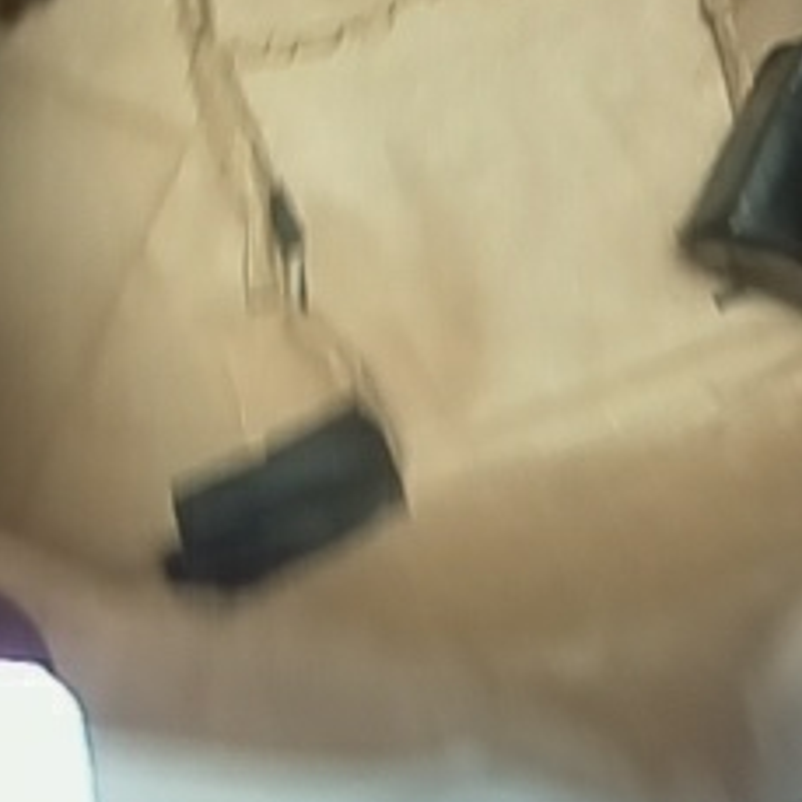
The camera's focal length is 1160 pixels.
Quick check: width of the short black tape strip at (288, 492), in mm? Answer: Close to 24 mm.
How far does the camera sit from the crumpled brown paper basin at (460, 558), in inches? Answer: 9.3 in from the camera.
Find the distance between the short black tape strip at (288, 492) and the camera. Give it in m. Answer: Approximately 0.250 m.
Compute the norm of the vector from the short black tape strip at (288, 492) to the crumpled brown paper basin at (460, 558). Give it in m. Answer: Just about 0.041 m.
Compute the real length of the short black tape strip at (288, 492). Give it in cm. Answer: 5.6 cm or so.
